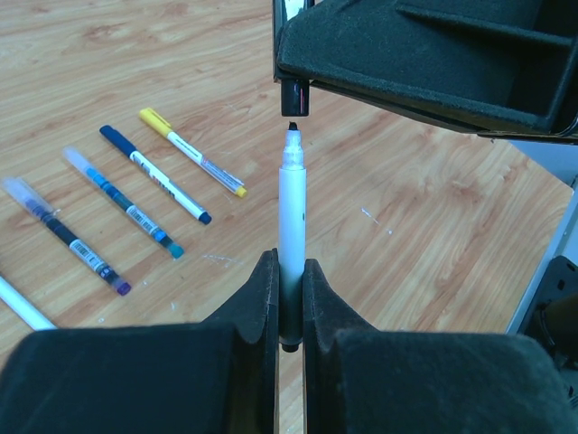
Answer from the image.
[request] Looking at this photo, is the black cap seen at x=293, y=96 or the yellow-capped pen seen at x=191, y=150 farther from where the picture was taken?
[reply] That's the yellow-capped pen.
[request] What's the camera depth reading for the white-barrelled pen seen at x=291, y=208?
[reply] 0.115 metres from the camera.
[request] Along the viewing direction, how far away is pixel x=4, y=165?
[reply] It's 0.300 metres away.
